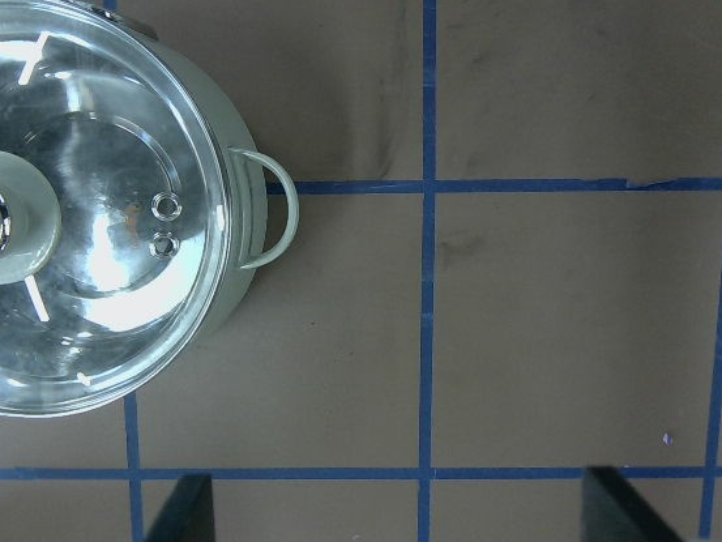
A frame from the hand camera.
> Checking: how far is the surface at <206, 169> from my camera right now in centimeters? Tell me briefly.
The distance between the lens and the surface at <206, 169> is 34.0 centimeters.
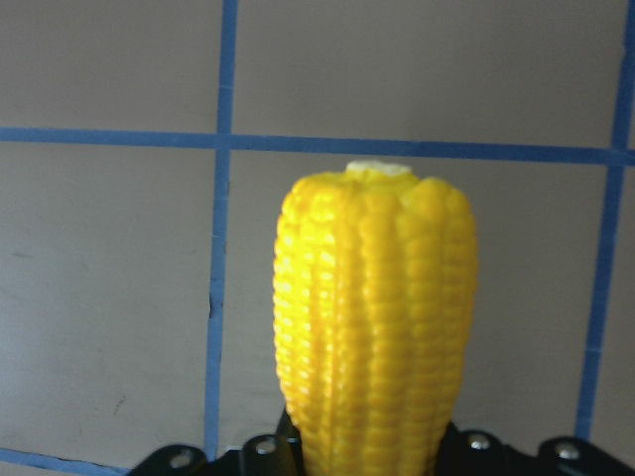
> Checking: how far is the surface at <342, 305> from my camera right now in centimeters? Tell me briefly.
The distance between the lens and the surface at <342, 305> is 9.6 centimeters.
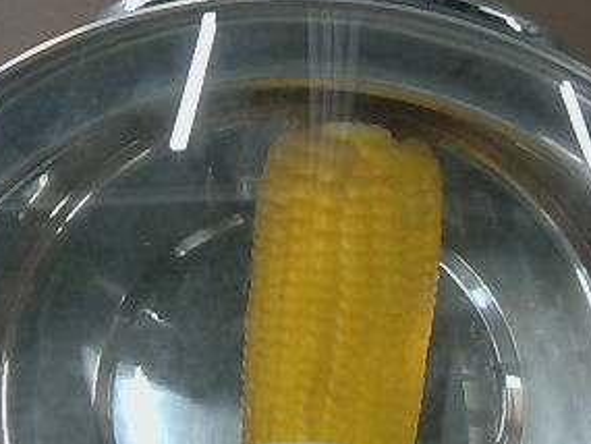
> Checking: how far is the surface at <65, 264> from my camera right now in centimeters? Tell me briefly.
The distance between the lens and the surface at <65, 264> is 27.2 centimeters.
